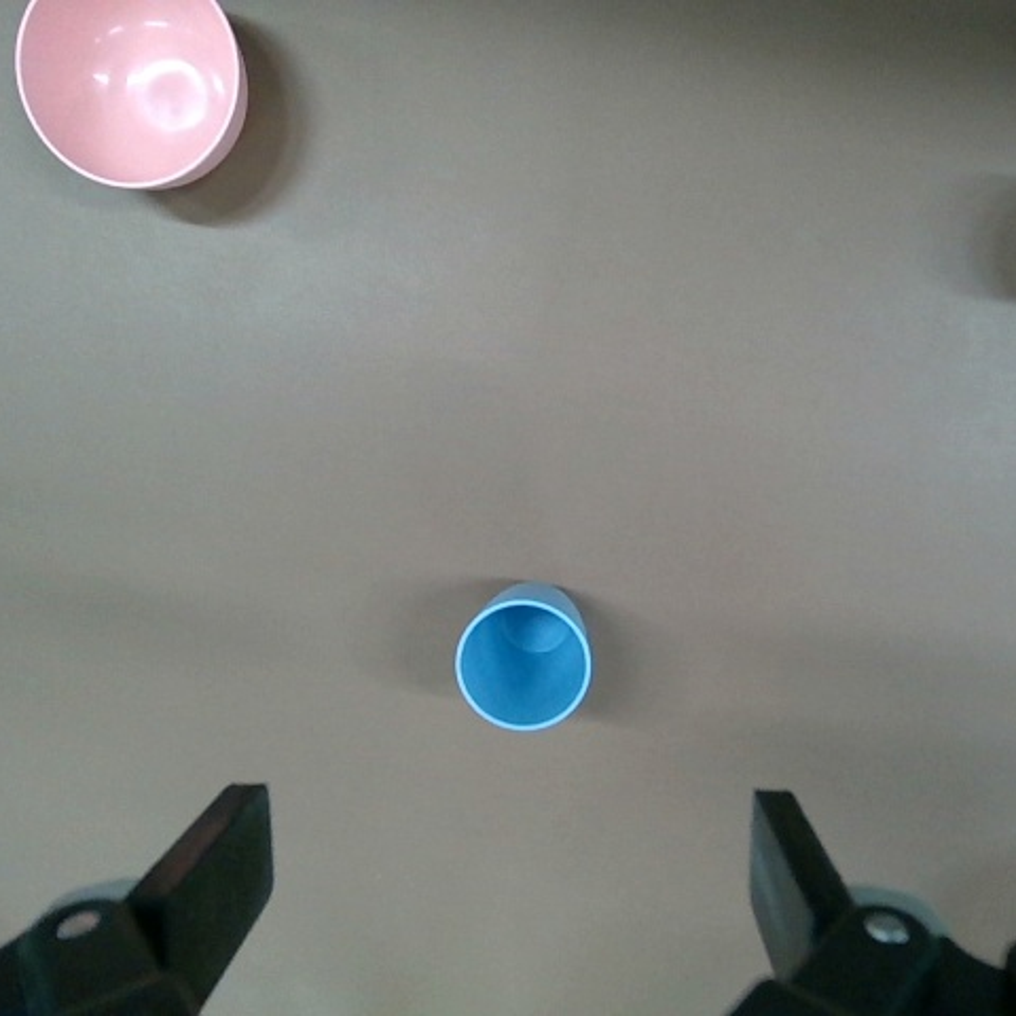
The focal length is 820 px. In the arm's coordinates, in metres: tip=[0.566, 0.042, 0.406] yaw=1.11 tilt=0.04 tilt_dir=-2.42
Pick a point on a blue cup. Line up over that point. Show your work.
Blue cup: at (521, 657)
Spot straight below the gripper: (574, 538)
Error right in the image ~ -0.037 m
Error up in the image ~ -0.082 m
Image right, in the arm's axes = (cos(yaw), sin(yaw)) = (cos(1.11), sin(1.11)) = (0.445, 0.896)
Image up, in the arm's axes = (-sin(yaw), cos(yaw)) = (-0.896, 0.445)
Move = error right * image right + error up * image up = -0.037 * (0.445, 0.896) + (-0.082) * (-0.896, 0.445) = (0.057, -0.070) m
Goal = tip + move = (0.566, 0.042) + (0.057, -0.070) = (0.623, -0.028) m
Distance to move = sqrt(0.057**2 + (-0.070)**2) = 0.090 m
Lined up before moving (within 0.02 m)? 0.090 >= 0.02, so no
